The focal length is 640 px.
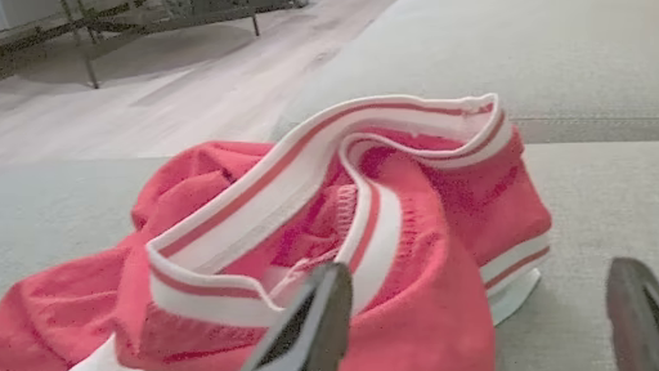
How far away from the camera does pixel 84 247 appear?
1.420 feet

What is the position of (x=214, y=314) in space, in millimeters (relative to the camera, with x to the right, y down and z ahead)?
(-38, 44, 224)

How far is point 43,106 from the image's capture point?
2.295 meters

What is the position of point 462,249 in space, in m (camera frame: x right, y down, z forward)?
(0.050, 0.024, 0.237)

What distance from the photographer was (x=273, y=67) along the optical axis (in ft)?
7.660

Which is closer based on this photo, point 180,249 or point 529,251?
point 180,249

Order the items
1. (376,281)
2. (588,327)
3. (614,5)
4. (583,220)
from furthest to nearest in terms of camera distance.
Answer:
(614,5) > (583,220) > (588,327) > (376,281)

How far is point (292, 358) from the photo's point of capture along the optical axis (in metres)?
0.089

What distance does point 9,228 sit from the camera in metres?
0.494

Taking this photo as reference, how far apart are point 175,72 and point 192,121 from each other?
579 mm

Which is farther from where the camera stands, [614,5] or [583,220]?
[614,5]

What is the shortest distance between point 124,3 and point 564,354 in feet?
12.283

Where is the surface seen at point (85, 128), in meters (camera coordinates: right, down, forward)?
(-0.684, -0.159, 2.020)

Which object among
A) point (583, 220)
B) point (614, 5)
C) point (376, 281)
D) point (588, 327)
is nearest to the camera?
point (376, 281)

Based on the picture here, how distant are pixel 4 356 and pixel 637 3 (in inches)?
36.25

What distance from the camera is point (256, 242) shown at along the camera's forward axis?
22.9cm

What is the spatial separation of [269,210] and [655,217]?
0.747 feet

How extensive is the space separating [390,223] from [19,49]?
3332mm

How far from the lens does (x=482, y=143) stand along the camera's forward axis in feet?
0.812

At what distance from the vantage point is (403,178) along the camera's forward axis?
25.2 cm

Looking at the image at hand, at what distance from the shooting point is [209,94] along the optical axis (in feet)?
7.025

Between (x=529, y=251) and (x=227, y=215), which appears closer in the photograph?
(x=227, y=215)

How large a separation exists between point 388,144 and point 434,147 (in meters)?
0.019
